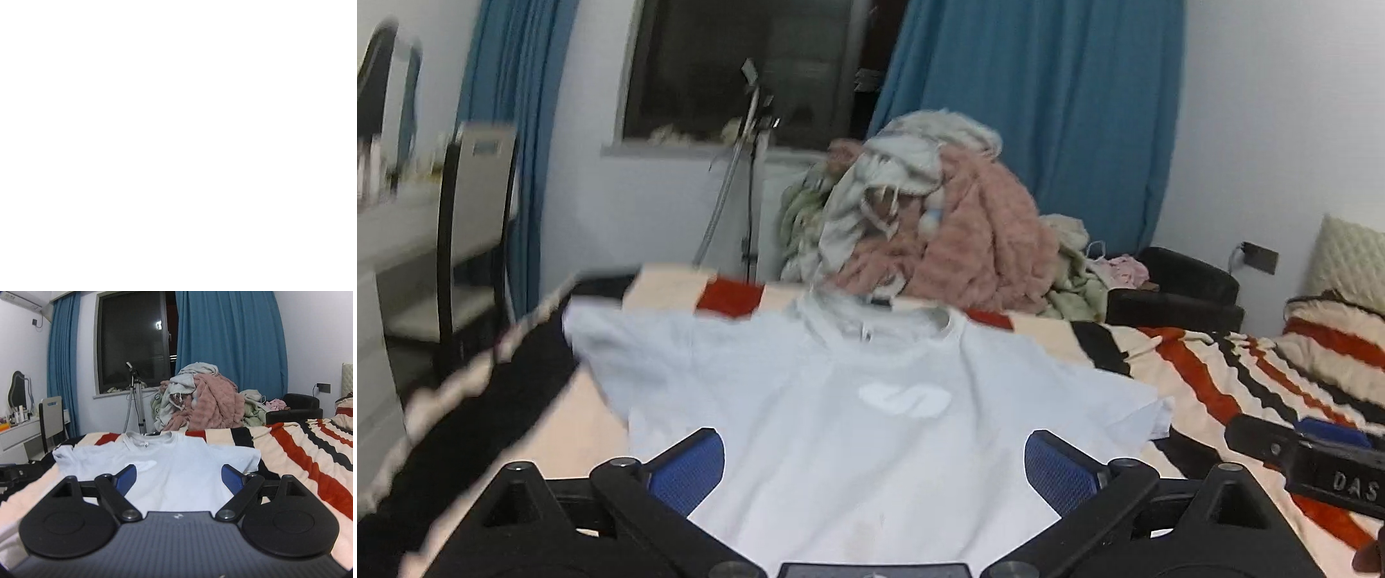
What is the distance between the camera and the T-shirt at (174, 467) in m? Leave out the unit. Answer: 0.46
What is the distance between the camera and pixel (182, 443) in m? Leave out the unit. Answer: 0.60
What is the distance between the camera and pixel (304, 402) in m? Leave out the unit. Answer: 1.31
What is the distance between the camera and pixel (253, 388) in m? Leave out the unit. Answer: 1.74
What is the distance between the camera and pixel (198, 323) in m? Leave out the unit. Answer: 1.55
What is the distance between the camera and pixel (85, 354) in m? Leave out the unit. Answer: 1.64
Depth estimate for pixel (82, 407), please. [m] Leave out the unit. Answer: 1.79
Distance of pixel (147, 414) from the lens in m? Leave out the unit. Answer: 1.73
